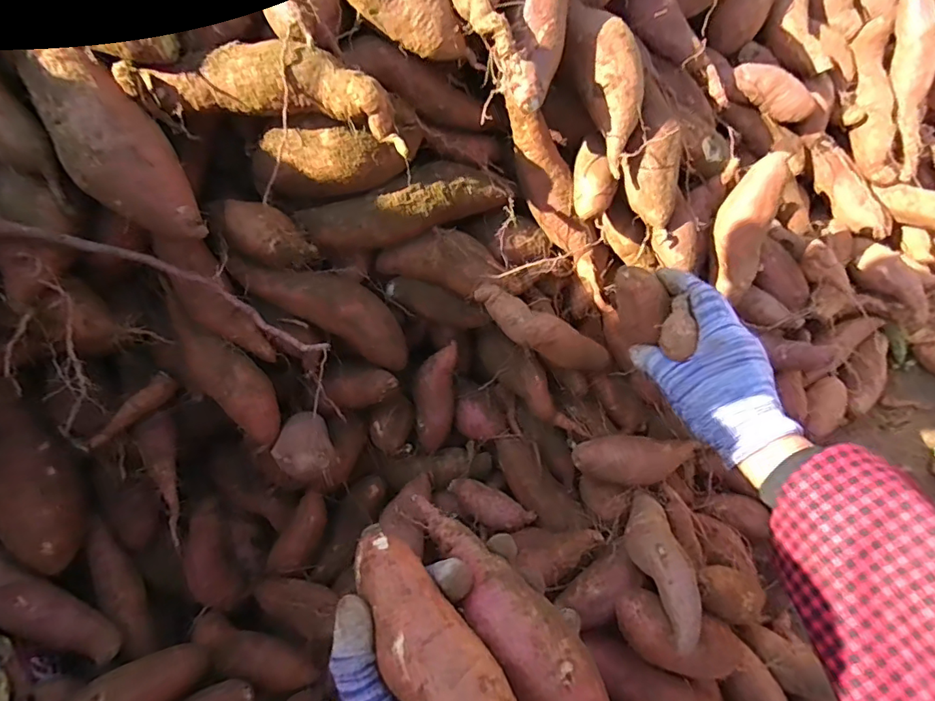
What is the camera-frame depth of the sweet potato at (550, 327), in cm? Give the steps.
Edges: (474, 293), (605, 369)
True size across the line of sight: about 13.6 cm
Apparent size = sqrt((605 - 474)^2 + (369 - 293)^2) = 151 px
Focal length: about 520 px
Depth = focal length * true size / apparent size = 520 * 13.6 / 151 = 46.8 cm
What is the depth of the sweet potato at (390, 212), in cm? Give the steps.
Edges: (311, 243), (502, 177)
True size across the line of sight: about 17.3 cm
Apparent size = sqrt((502 - 311)^2 + (243 - 177)^2) = 202 px
Depth = focal length * true size / apparent size = 520 * 17.3 / 202 = 44.5 cm
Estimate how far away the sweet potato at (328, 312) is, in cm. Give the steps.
Edges: (232, 258), (407, 360)
True size across the line of sight: about 17.2 cm
Apparent size = sqrt((407 - 232)^2 + (360 - 258)^2) = 203 px
Depth = focal length * true size / apparent size = 520 * 17.2 / 203 = 44.1 cm
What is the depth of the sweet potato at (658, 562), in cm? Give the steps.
Edges: (632, 503), (699, 637)
True size across the line of sight: about 11.1 cm
Apparent size = sqrt((699 - 632)^2 + (637 - 503)^2) = 150 px
Depth = focal length * true size / apparent size = 520 * 11.1 / 150 = 38.5 cm
